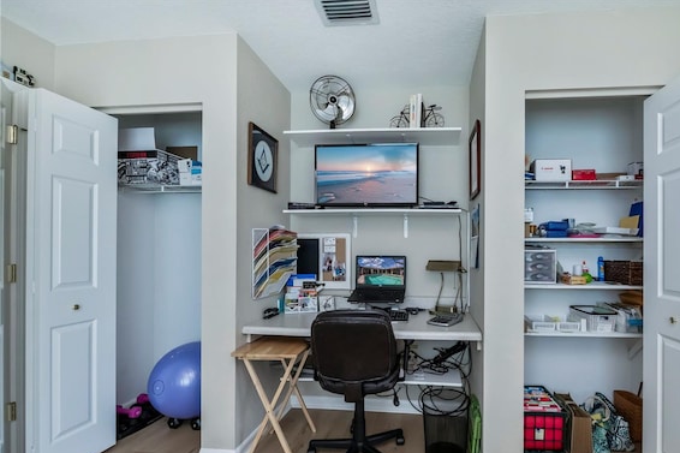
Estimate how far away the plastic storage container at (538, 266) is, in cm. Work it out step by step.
Opposite edges: (539, 246), (539, 283)
Actual size ≈ 25.1 cm
Apparent size = 283 − 246 = 37 px
Focal length ≈ 340 px
Depth = focal length × actual size ÷ apparent size = 340 × 25.1 ÷ 37 = 230.6 cm
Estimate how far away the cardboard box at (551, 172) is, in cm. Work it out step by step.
Opposite edges: (531, 170), (571, 170)
Actual size ≈ 27.8 cm
Apparent size = 571 − 531 = 40 px
Depth = focal length × actual size ÷ apparent size = 340 × 27.8 ÷ 40 = 236.3 cm
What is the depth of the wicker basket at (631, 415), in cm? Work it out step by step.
Opposite edges: (633, 393), (633, 442)
Actual size ≈ 33.8 cm
Apparent size = 442 − 393 = 49 px
Depth = focal length × actual size ÷ apparent size = 340 × 33.8 ÷ 49 = 234.5 cm
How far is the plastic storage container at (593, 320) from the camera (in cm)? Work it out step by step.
Opposite edges: (568, 316), (616, 319)
Actual size ≈ 32.5 cm
Apparent size = √((616 − 568)² + (319 − 316)²) = 48 px
Depth = focal length × actual size ÷ apparent size = 340 × 32.5 ÷ 48 = 230.2 cm
